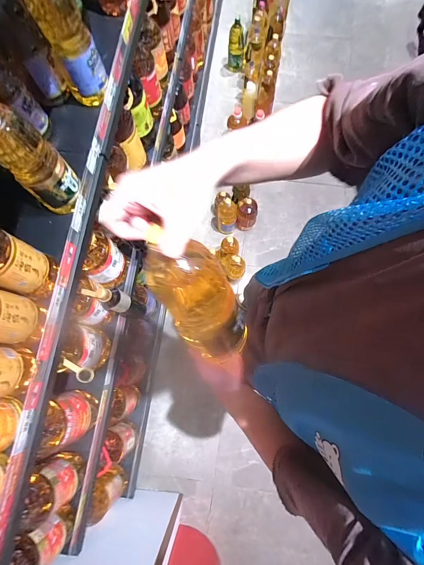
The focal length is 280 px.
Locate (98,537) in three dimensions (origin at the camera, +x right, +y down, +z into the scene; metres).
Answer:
(-0.427, 0.965, 0.967)

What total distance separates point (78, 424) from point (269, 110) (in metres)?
1.95

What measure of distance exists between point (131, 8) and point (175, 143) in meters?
0.63

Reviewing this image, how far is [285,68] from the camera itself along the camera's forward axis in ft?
6.42

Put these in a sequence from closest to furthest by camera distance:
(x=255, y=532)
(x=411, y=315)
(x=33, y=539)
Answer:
(x=411, y=315) < (x=33, y=539) < (x=255, y=532)

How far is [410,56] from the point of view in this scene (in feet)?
6.03

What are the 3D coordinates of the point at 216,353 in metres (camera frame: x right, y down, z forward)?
(0.008, 0.126, 0.462)

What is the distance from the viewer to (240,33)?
1857 millimetres

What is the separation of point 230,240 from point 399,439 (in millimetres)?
1283

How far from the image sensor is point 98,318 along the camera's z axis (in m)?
0.92

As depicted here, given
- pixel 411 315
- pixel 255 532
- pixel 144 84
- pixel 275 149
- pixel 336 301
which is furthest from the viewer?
pixel 255 532

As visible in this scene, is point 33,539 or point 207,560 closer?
point 33,539

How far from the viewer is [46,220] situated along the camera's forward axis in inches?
31.11

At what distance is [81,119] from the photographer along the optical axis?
2.784 ft

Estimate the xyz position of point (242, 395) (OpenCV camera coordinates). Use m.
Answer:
(0.057, 0.213, 0.496)

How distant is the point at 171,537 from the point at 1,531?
0.97m

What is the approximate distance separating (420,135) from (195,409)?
1470 mm

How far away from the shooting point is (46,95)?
2.688 feet

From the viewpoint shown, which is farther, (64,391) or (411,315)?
(64,391)

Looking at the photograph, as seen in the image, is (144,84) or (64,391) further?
(144,84)

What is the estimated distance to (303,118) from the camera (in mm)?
368

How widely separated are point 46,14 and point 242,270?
3.621 ft

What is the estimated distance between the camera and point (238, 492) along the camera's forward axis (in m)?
1.29
